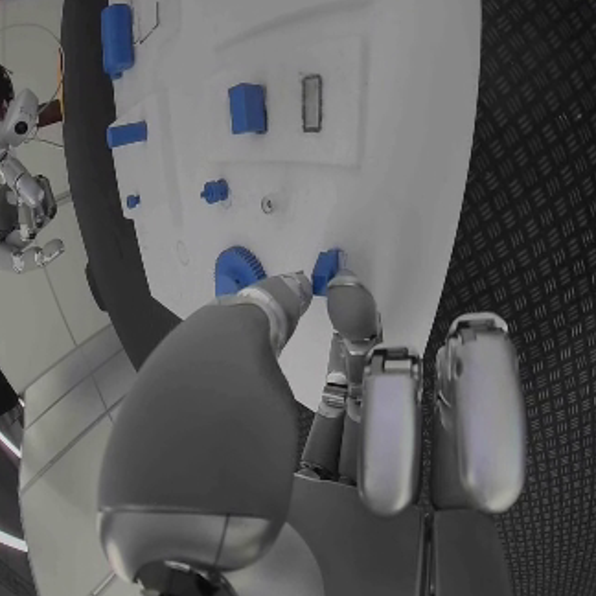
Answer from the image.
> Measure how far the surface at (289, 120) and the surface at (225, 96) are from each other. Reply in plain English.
Close to 5.4 centimetres.
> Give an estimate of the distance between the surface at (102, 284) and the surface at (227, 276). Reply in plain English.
My estimate is 87.8 centimetres.
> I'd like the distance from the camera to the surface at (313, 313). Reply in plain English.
Looks like 17.3 centimetres.
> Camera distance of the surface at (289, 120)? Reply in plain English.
Roughly 12.6 centimetres.
